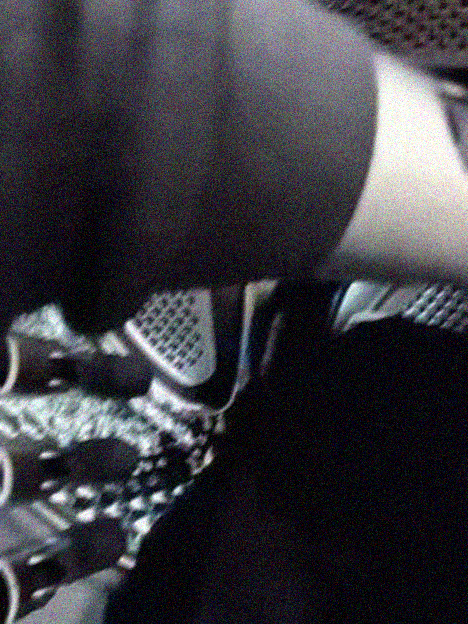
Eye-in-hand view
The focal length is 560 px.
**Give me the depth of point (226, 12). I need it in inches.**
Approximately 2.2 inches

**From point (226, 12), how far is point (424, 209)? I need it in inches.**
Approximately 1.3 inches

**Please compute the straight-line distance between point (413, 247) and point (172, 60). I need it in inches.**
Approximately 1.5 inches

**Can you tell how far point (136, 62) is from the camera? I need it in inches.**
Approximately 1.9 inches

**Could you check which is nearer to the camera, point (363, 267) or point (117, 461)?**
Point (363, 267)

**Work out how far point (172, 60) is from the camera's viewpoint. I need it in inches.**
Approximately 2.0 inches

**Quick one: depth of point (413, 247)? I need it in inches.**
Approximately 2.8 inches

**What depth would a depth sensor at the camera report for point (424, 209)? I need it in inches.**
Approximately 2.8 inches

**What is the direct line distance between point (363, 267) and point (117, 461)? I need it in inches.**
Approximately 4.5 inches

